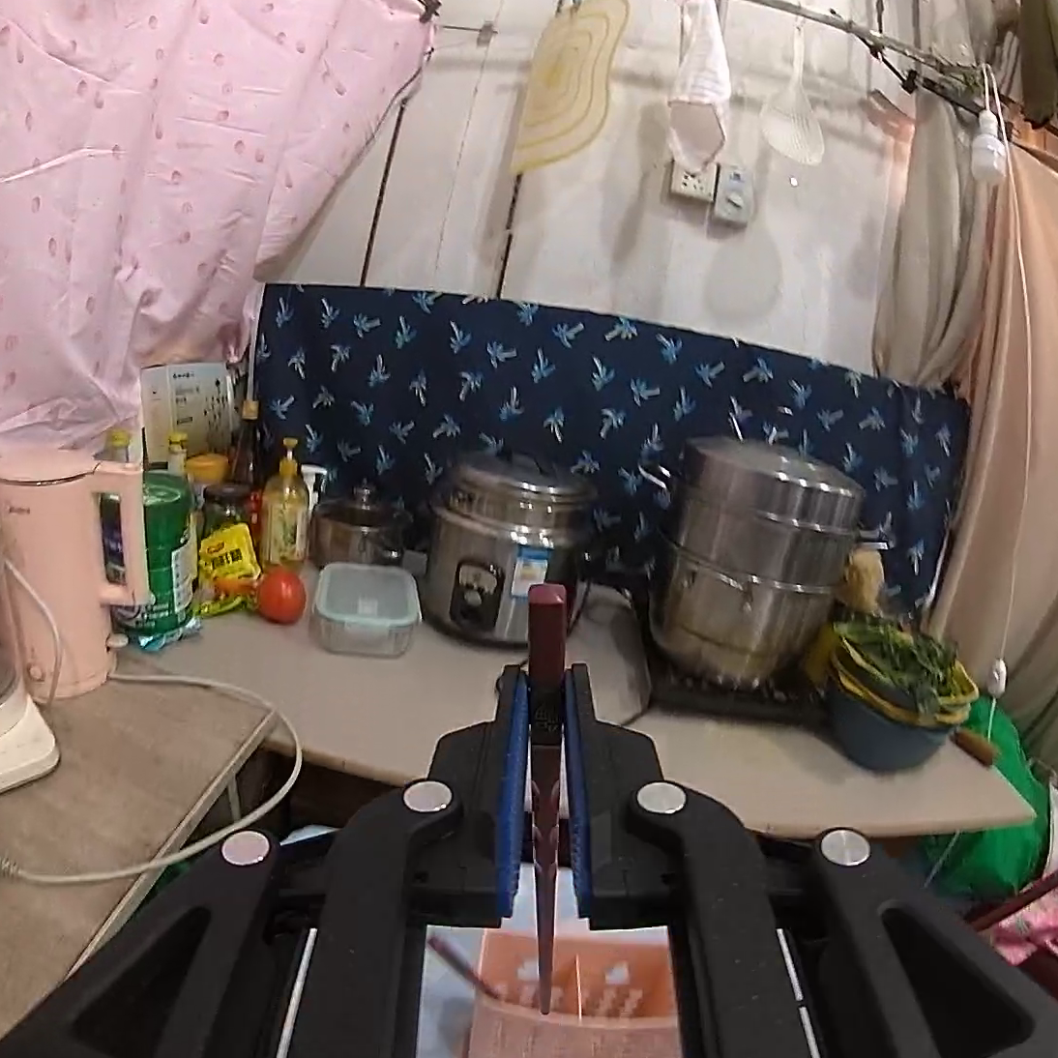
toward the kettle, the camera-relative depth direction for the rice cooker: closer
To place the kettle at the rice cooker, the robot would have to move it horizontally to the right in the image.
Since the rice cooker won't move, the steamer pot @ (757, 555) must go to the left in the image to meet it.
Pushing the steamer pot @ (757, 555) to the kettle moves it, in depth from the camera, closer
